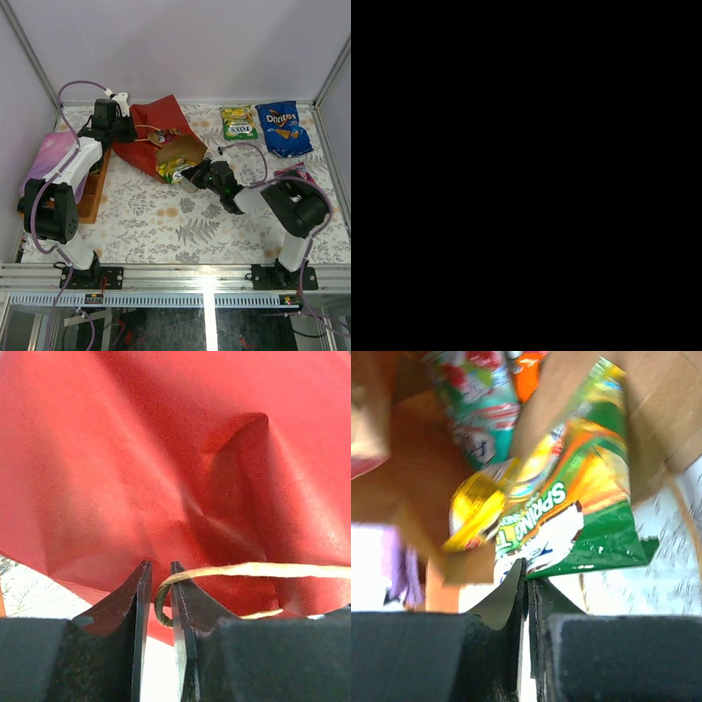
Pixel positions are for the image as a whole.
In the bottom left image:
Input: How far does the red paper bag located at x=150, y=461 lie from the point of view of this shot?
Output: 156 mm
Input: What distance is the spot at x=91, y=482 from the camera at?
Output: 151 mm
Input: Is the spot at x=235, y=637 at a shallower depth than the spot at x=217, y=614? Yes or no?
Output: Yes
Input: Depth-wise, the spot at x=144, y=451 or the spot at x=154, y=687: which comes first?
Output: The spot at x=144, y=451
